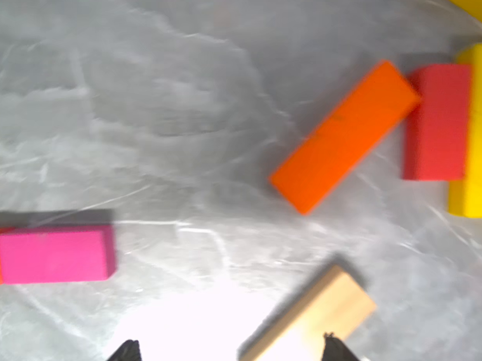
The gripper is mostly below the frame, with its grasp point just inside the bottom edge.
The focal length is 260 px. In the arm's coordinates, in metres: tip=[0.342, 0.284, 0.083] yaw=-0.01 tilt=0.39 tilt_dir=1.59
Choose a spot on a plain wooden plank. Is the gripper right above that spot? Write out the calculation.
Plain wooden plank: at (334, 308)
Going straight down, the gripper lands at: (223, 282)
Offset right in the picture ≈ 0.065 m
Offset up in the picture ≈ -0.009 m
Picture right, in the arm's axes = (cos(yaw), sin(yaw)) = (cos(-0.01), sin(-0.01)) = (1.000, -0.010)
Picture up, in the arm's axes = (-sin(yaw), cos(yaw)) = (0.010, 1.000)
Move = offset right × picture right + offset up × picture up = 0.065 × (1.000, -0.010) + (-0.009) × (0.010, 1.000) = (0.065, -0.010) m
Target = tip + move = (0.342, 0.284) + (0.065, -0.010) = (0.407, 0.274) m
Distance to move = √(0.065² + (-0.010)²) = 0.066 m
Lined up (within 0.02 m)? 0.066 ≥ 0.02, so no
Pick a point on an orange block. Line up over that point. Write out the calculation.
Orange block: at (383, 99)
Going straight down, the gripper lands at: (223, 282)
Offset right in the picture ≈ 0.086 m
Offset up in the picture ≈ 0.103 m
Picture right, in the arm's axes = (cos(yaw), sin(yaw)) = (cos(-0.01), sin(-0.01)) = (1.000, -0.010)
Picture up, in the arm's axes = (-sin(yaw), cos(yaw)) = (0.010, 1.000)
Move = offset right × picture right + offset up × picture up = 0.086 × (1.000, -0.010) + 0.103 × (0.010, 1.000) = (0.087, 0.102) m
Target = tip + move = (0.342, 0.284) + (0.087, 0.102) = (0.429, 0.386) m
Distance to move = √(0.087² + 0.102²) = 0.134 m
Lined up already (within 0.02 m)? 0.134 ≥ 0.02, so no
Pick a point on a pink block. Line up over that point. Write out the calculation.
Pink block: at (64, 254)
Going straight down, the gripper lands at: (223, 282)
Offset right in the picture ≈ -0.092 m
Offset up in the picture ≈ 0.020 m
Picture right, in the arm's axes = (cos(yaw), sin(yaw)) = (cos(-0.01), sin(-0.01)) = (1.000, -0.010)
Picture up, in the arm's axes = (-sin(yaw), cos(yaw)) = (0.010, 1.000)
Move = offset right × picture right + offset up × picture up = -0.092 × (1.000, -0.010) + 0.020 × (0.010, 1.000) = (-0.092, 0.021) m
Target = tip + move = (0.342, 0.284) + (-0.092, 0.021) = (0.250, 0.305) m
Distance to move = √((-0.092)² + 0.021²) = 0.094 m
Lined up already (within 0.02 m)? 0.094 ≥ 0.02, so no
